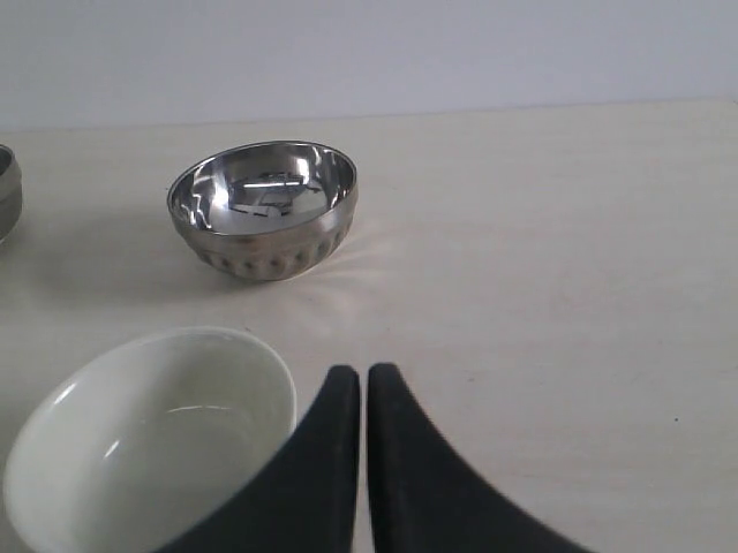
Question: Between the dimpled steel bowl at <263, 207> and the white bowl at <151, 438>, what's closest to the camera?
Answer: the white bowl

Question: Between the point at <390, 125> and the point at <121, 387>, what's closest to the camera?
Answer: the point at <121, 387>

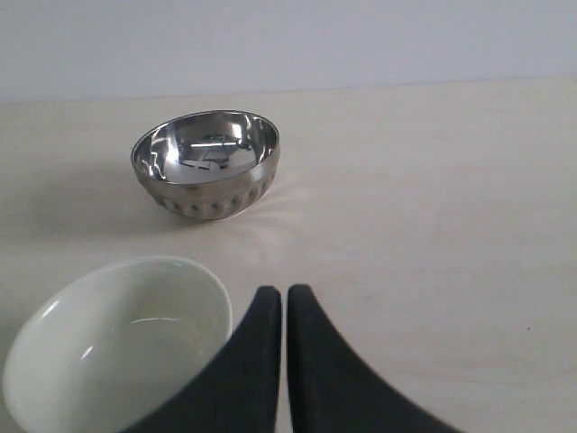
Question: Between the point at <96, 302> and the point at <87, 158>, what's closest to the camera?
Answer: the point at <96, 302>

Question: Between the white bowl at <118, 346> and the point at <15, 393>, what's closest to the camera?
Answer: the point at <15, 393>

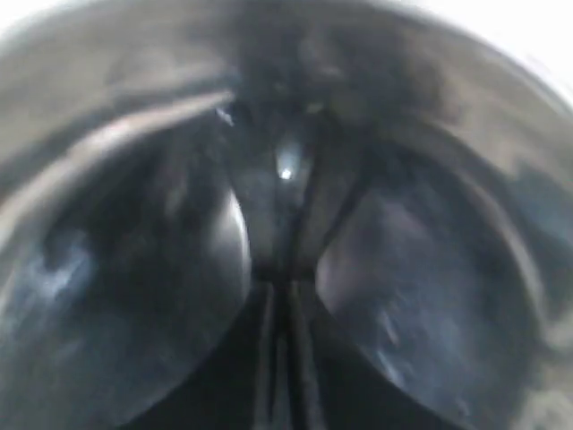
Question: Between the point at <566, 19> and the point at <360, 414>, what's closest to the camera?
Answer: the point at <360, 414>

Question: Between the point at <312, 297> and the point at <298, 361>, what's closest to the camera?
Answer: the point at <298, 361>

